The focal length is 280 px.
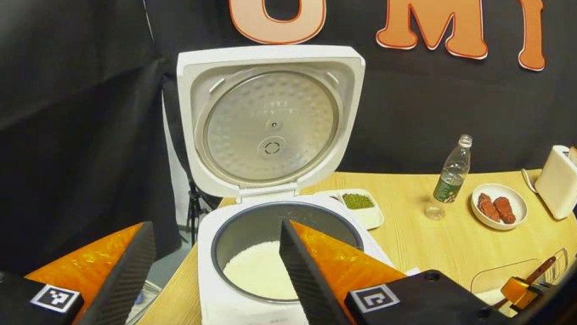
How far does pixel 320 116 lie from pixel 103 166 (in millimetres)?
631

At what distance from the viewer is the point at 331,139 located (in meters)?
0.385

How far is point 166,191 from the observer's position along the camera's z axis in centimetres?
108.1

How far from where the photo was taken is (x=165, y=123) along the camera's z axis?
943 mm

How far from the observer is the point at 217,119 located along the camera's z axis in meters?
0.336

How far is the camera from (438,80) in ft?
2.201

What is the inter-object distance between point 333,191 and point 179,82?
521 millimetres

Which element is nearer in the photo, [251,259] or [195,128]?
[195,128]

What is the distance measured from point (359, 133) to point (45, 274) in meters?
0.829

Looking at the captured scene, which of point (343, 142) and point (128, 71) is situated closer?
point (343, 142)

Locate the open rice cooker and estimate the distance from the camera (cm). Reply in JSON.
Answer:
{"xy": [267, 284], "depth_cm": 39.2}

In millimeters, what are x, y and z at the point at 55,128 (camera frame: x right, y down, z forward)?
(-521, -65, 444)

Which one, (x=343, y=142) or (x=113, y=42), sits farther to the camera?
(x=113, y=42)

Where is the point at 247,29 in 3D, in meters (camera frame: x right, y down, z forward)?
(-0.106, -0.450, 0.716)

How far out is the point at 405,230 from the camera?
571mm

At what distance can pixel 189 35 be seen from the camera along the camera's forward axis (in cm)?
76.8

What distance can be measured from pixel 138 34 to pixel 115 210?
668mm

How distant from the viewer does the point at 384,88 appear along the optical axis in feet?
2.372
